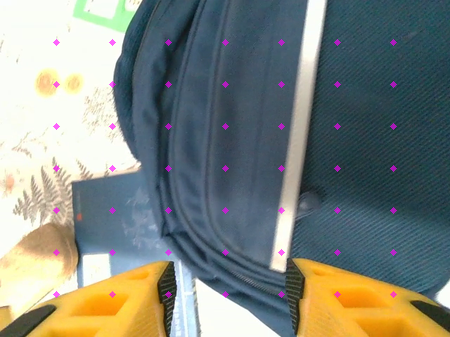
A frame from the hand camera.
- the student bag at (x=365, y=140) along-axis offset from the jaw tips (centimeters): 7.9
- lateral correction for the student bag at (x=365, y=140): right
